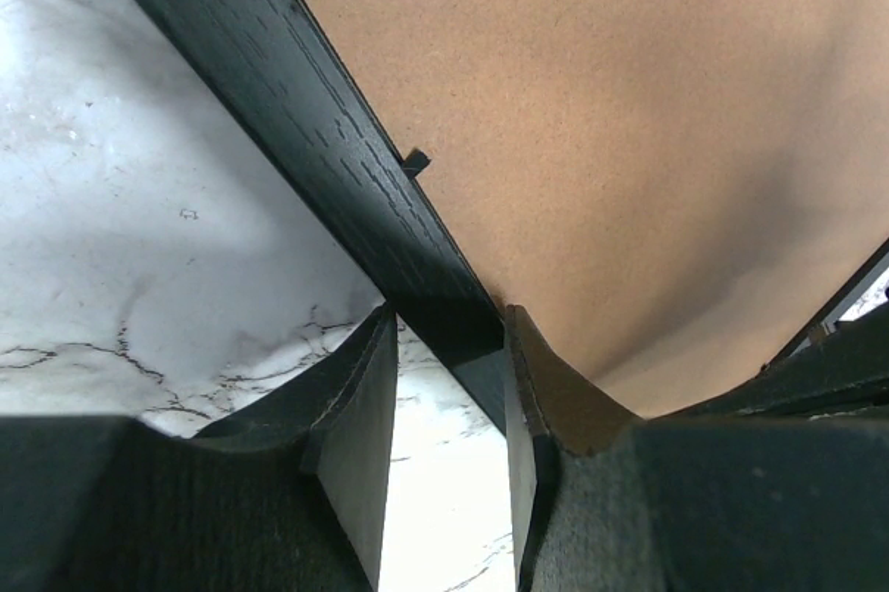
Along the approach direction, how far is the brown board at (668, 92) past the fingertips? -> 0.044 m
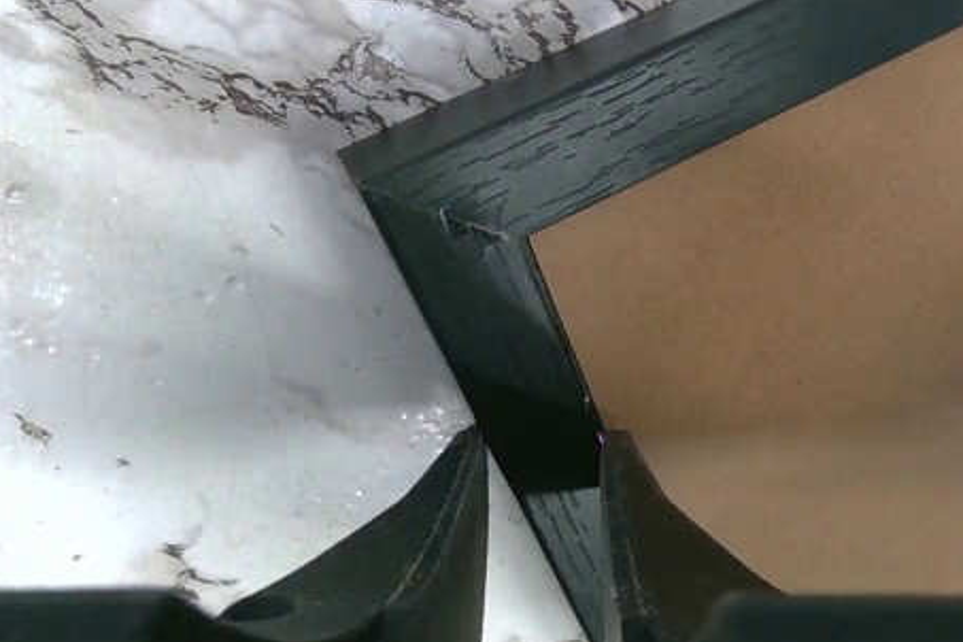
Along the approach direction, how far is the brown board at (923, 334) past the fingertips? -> 0.034 m
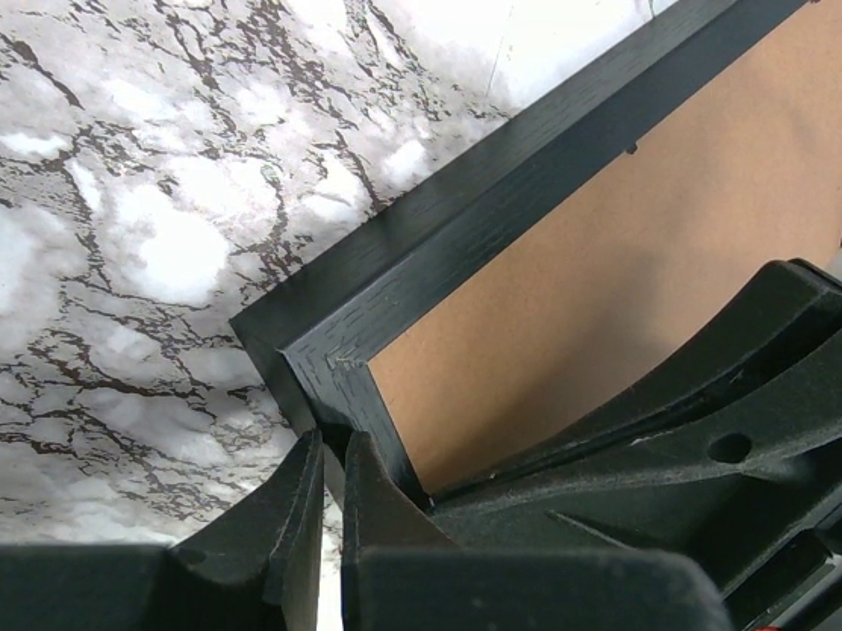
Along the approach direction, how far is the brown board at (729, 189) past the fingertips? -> 0.128 m
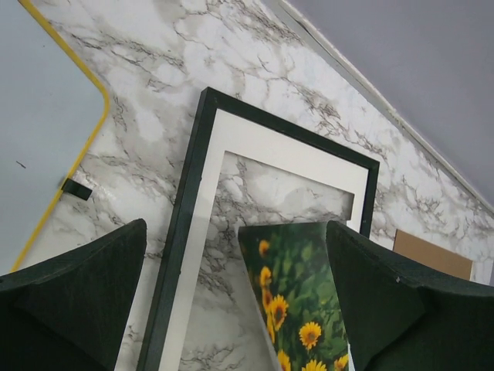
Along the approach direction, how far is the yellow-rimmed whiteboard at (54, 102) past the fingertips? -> 0.141 m
